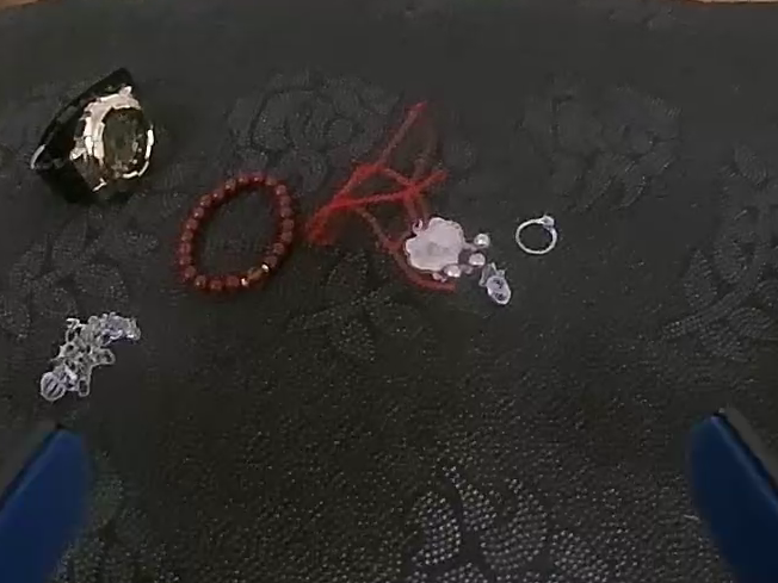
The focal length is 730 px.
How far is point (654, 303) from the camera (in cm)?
31.4
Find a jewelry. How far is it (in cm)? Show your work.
Location: (257, 276)
Edges: (180, 235), (293, 229)
Size in pixels = sqrt((293 - 180)**2 + (235 - 229)**2) = 113 px
Physical size ~ 5.5 cm
Distance from the camera = focal length * physical size / size in pixels = 730 * 5.5 / 113 = 35.5 cm
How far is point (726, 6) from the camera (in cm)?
47.8
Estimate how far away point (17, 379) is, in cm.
29.3
